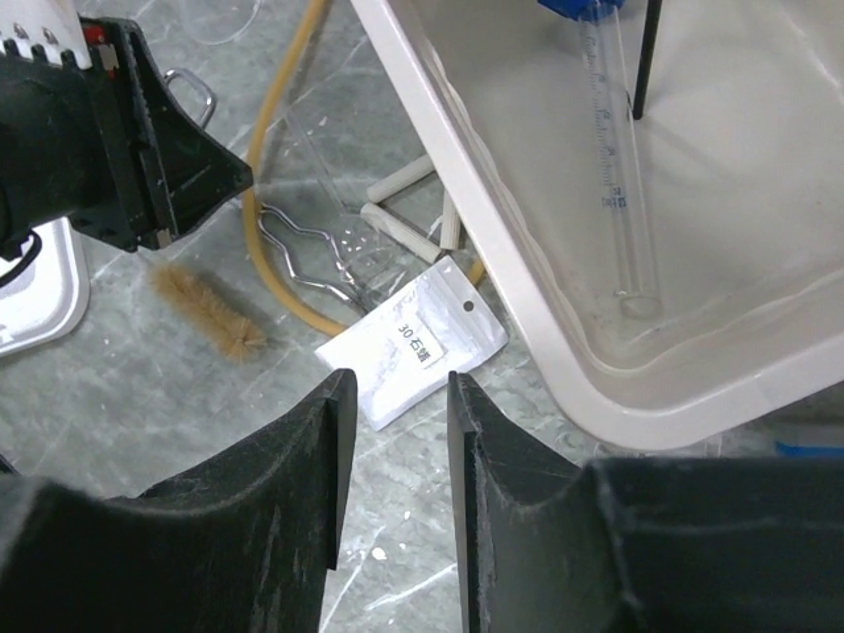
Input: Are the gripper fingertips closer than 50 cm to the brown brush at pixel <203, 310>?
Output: yes
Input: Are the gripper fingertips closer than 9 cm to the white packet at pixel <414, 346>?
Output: no
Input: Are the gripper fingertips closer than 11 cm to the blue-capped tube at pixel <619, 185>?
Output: no
